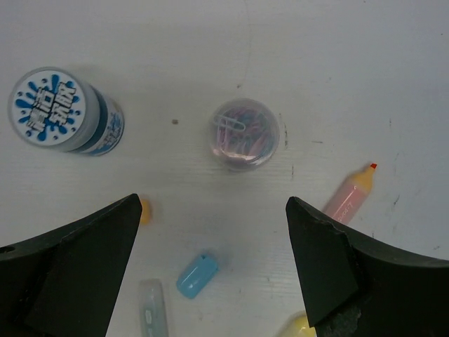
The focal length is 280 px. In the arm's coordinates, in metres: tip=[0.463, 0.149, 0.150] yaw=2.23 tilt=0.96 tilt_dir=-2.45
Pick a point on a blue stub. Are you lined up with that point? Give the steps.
Blue stub: at (203, 268)
Spot straight below the gripper: (223, 198)
Error right in the picture ≈ -0.017 m
Error up in the picture ≈ -0.066 m
Picture right, in the arm's axes = (cos(yaw), sin(yaw)) = (cos(2.23), sin(2.23)) = (-0.612, 0.790)
Picture up, in the arm's axes = (-sin(yaw), cos(yaw)) = (-0.790, -0.612)
Move = error right * picture right + error up * picture up = -0.017 * (-0.612, 0.790) + (-0.066) * (-0.790, -0.612) = (0.063, 0.027) m
New position = tip + move = (0.463, 0.149) + (0.063, 0.027) = (0.526, 0.176) m
Distance to move = sqrt(0.063^2 + 0.027^2) = 0.069 m
Lined up (within 0.02 m)? 0.069 >= 0.02, so no
